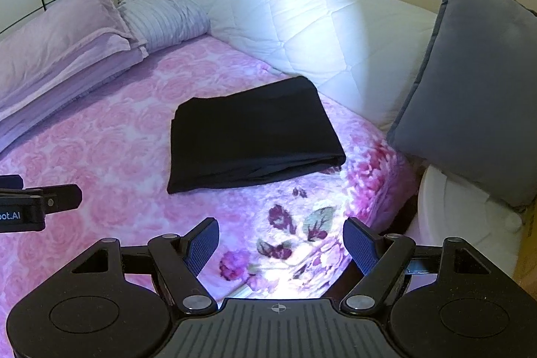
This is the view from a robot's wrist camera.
In this picture, how far from the camera is the grey pillow located at (489, 110) in centimeters? Use a full sentence.
Relative to the camera, the grey pillow located at (489, 110) sits at a depth of 41.8 cm.
Could you tell me the width of the black garment located at (274, 131) in centimeters? Tell me briefly.
The black garment located at (274, 131) measures 35.7 cm across.
Estimate the distance between the camera and the black garment located at (274, 131). (Unit: centimeters) Use a full sentence.
Along the camera's viewing axis, the black garment located at (274, 131) is 59.7 cm out.
